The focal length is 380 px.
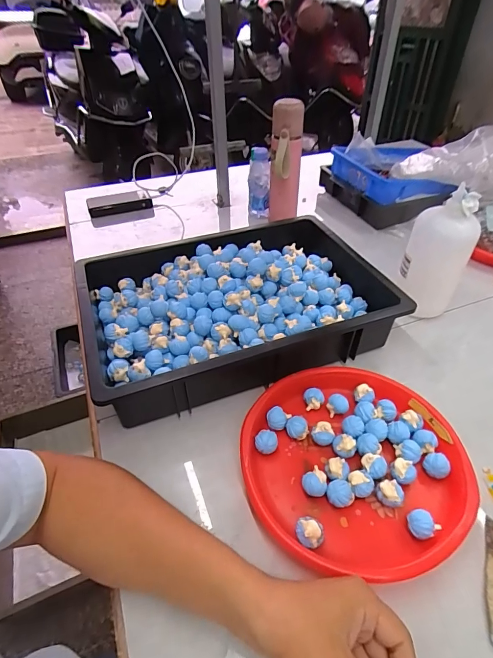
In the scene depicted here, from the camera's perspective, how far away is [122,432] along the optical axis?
500 millimetres

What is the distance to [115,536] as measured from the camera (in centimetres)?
34.1

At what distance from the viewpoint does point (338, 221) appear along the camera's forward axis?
945 millimetres

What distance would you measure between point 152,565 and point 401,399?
0.35 m

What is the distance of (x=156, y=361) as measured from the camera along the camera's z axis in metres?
0.51

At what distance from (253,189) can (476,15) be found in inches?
75.17

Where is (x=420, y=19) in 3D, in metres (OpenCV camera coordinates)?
(0.918, -1.635, 2.001)

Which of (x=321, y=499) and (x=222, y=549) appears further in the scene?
(x=321, y=499)

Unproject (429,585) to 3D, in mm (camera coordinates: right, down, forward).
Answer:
(177, 247, 367)

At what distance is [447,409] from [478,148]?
681 millimetres

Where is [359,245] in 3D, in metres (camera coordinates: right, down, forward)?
(0.264, -0.195, 0.886)

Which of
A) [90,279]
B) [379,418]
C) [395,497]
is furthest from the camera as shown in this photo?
[90,279]

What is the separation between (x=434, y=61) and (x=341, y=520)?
2432 millimetres

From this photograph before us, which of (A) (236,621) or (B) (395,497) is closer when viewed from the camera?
(A) (236,621)

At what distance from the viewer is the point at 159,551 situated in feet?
1.08

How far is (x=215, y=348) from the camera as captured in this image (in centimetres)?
52.8

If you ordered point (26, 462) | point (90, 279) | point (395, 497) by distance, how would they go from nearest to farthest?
point (26, 462), point (395, 497), point (90, 279)

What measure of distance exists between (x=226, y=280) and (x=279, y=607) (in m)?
0.40

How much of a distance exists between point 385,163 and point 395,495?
2.863 ft

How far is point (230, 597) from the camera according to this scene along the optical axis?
0.982 ft

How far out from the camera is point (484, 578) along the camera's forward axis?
0.36m

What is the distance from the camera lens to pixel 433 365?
57.5 cm
